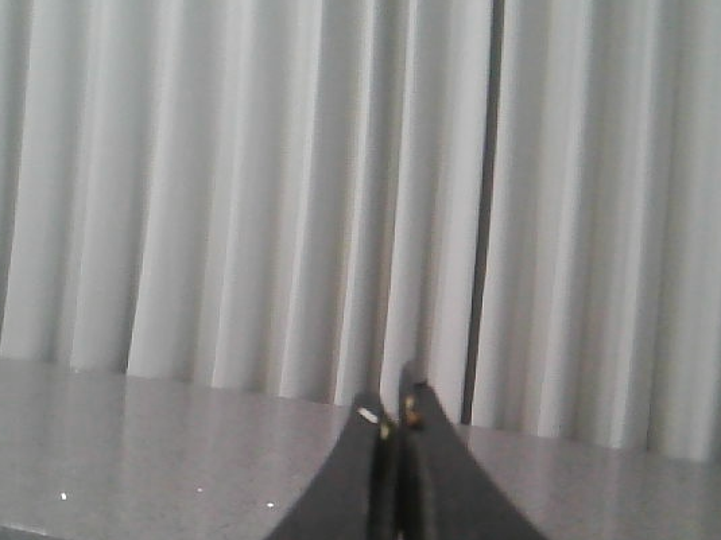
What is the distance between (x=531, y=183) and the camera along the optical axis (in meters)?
1.144

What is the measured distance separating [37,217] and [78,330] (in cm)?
24.5

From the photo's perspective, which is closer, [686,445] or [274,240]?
[686,445]

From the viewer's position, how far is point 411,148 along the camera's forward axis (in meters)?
1.165

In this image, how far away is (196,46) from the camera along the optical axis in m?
1.274

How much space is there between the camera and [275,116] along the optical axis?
1.256 m

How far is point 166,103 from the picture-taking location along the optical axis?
1.271m

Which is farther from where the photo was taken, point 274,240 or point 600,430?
point 274,240

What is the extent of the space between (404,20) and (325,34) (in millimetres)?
144

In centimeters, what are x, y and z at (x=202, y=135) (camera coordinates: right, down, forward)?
(-30.5, -26.1, 129.5)

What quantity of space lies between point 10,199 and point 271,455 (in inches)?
34.81

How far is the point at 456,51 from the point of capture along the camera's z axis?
1.152 m

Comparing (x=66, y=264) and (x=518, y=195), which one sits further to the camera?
(x=66, y=264)

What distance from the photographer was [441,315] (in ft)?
3.857

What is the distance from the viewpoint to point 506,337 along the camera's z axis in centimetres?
116.6

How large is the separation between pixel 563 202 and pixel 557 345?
0.244 metres

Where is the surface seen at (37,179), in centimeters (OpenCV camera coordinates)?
(-64.9, -18.2, 136.7)
